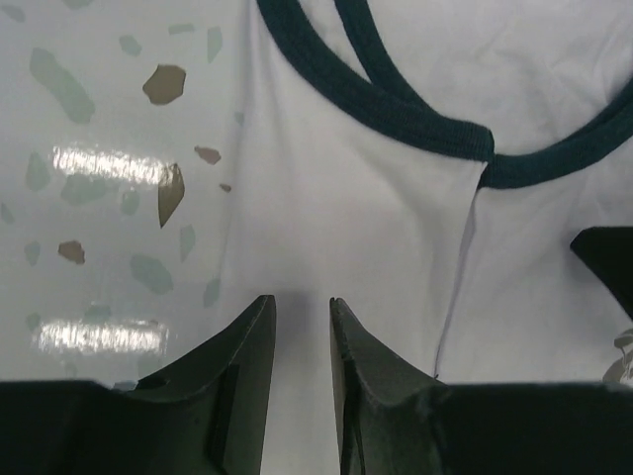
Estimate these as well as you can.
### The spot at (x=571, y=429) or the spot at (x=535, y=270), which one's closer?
The spot at (x=571, y=429)

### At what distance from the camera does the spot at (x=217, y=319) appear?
17.3 centimetres

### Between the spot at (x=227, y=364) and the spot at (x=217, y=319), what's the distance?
9.5 centimetres

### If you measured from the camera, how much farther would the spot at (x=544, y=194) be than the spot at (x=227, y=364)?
12.5 centimetres

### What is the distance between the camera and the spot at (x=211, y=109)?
16.5 centimetres

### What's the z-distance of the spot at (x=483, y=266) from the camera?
20.2 centimetres

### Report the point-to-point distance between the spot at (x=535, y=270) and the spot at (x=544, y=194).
4.2 centimetres

